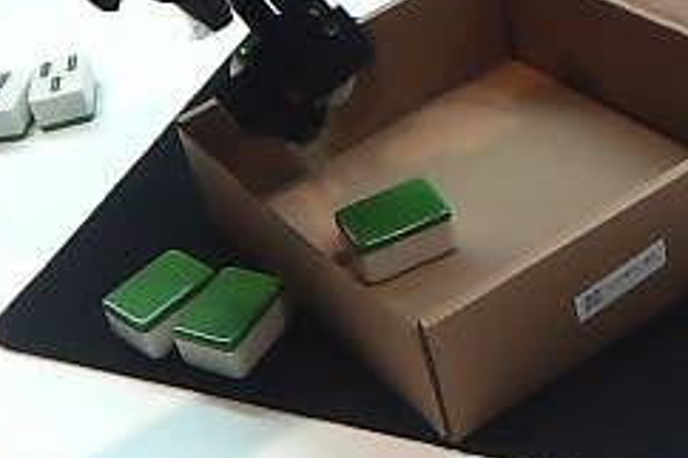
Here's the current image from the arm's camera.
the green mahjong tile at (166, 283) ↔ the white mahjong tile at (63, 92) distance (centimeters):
21.1
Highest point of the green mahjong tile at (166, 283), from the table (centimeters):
2.6
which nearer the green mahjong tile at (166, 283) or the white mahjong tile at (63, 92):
green mahjong tile
